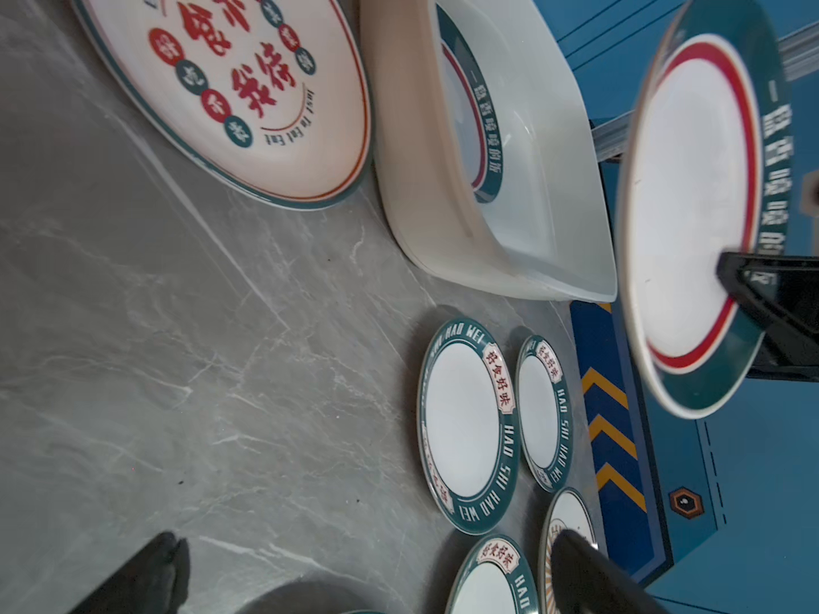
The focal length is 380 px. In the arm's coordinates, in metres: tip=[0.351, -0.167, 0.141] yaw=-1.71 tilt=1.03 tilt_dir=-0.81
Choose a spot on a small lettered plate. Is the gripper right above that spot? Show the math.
Small lettered plate: at (467, 392)
Going straight down, the gripper lands at: (169, 507)
Offset right in the picture ~ 0.269 m
Offset up in the picture ~ 0.072 m
Picture right, in the arm's axes = (cos(yaw), sin(yaw)) = (cos(-1.71), sin(-1.71)) = (-0.139, -0.990)
Picture up, in the arm's axes = (-sin(yaw), cos(yaw)) = (0.990, -0.139)
Move = offset right * picture right + offset up * picture up = 0.269 * (-0.139, -0.990) + 0.072 * (0.990, -0.139) = (0.034, -0.276) m
New position = tip + move = (0.351, -0.167) + (0.034, -0.276) = (0.385, -0.443) m
Length of the move = sqrt(0.034**2 + (-0.276)**2) = 0.278 m
Lined up (within 0.02 m)? 0.278 >= 0.02, so no
